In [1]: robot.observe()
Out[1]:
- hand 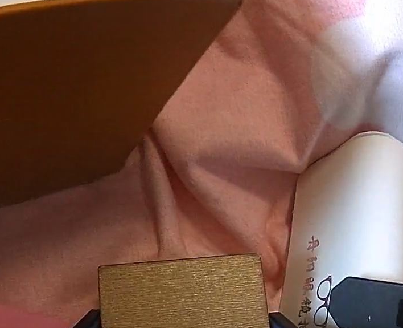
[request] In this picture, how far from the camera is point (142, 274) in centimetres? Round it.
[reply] around 14 centimeters
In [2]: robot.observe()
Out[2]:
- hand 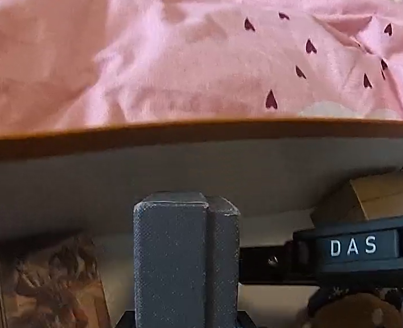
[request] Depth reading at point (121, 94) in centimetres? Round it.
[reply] around 30 centimeters
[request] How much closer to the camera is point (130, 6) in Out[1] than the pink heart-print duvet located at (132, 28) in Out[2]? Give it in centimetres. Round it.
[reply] 25 centimeters
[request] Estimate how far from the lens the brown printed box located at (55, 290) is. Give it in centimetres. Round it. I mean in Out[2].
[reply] around 21 centimeters
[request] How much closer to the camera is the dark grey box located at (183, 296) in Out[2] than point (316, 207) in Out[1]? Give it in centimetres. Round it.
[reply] 5 centimeters
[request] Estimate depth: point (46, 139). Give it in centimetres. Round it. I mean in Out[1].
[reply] around 13 centimeters
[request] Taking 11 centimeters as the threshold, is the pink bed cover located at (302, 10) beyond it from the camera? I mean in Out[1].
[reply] yes
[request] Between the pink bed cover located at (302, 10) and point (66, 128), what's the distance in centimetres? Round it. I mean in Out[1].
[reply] around 12 centimeters
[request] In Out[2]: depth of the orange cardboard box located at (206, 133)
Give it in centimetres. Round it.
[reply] around 20 centimeters
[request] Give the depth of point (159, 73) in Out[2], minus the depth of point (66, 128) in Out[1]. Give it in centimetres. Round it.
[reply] 17 centimeters
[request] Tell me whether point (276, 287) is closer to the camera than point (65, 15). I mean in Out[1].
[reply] no
